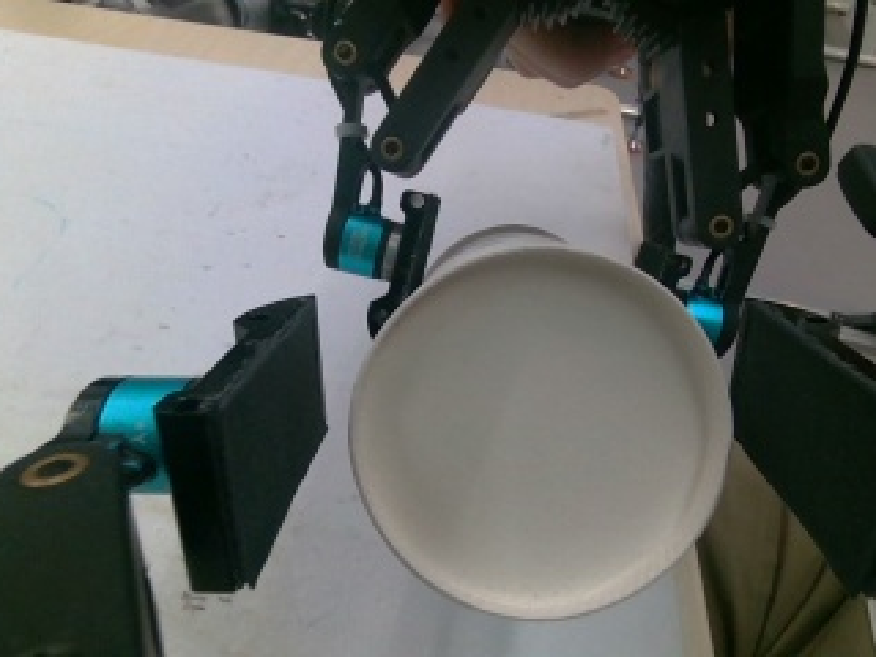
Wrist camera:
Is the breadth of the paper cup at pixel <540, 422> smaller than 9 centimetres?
Yes.

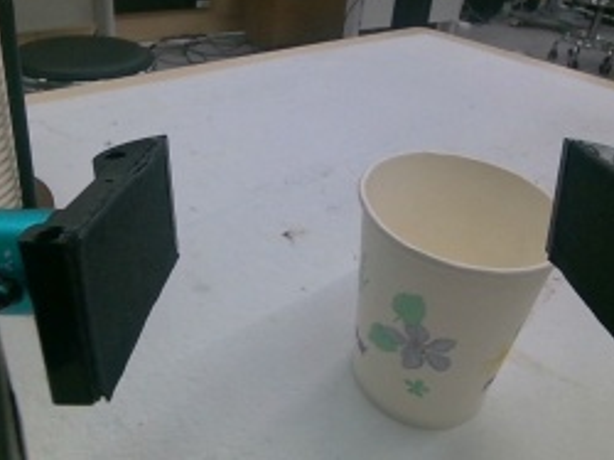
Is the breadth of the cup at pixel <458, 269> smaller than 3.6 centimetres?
No.

